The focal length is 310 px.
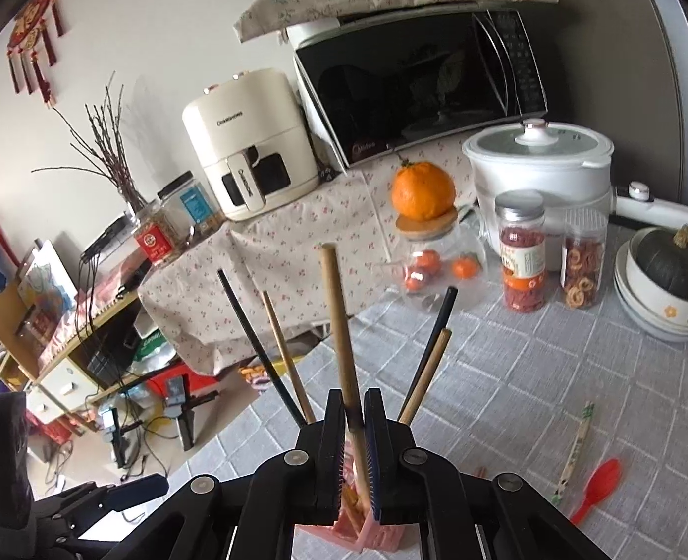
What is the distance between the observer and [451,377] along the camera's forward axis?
0.320m

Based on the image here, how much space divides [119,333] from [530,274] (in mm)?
1090

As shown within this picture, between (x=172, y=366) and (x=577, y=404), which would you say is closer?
(x=577, y=404)

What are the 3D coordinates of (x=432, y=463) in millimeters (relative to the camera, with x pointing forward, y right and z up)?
(69, 24, -49)

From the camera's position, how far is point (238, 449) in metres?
0.348

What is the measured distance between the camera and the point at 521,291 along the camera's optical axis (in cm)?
32.9

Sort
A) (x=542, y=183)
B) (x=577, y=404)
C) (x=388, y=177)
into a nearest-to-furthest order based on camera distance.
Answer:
(x=577, y=404)
(x=542, y=183)
(x=388, y=177)

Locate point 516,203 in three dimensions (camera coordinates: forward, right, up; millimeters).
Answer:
(288, 185, 89)

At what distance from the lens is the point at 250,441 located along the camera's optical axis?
1.151 feet

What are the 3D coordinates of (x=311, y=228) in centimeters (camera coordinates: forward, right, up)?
(61.1, -6.5, 10.4)

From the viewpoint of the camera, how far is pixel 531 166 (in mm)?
294

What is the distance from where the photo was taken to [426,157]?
1.828 feet

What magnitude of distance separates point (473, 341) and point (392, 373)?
110 mm

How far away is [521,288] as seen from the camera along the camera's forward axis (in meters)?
0.326

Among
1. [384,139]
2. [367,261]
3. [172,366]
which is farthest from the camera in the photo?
[172,366]

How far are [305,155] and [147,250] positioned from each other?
1.380 ft

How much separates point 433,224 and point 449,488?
32.8 centimetres

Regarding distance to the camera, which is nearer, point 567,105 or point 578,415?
point 578,415

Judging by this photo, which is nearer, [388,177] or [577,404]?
[577,404]

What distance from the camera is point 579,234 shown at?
0.268 m

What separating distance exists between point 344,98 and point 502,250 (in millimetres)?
351

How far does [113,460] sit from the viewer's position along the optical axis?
75.4 centimetres

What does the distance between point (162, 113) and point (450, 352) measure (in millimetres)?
935
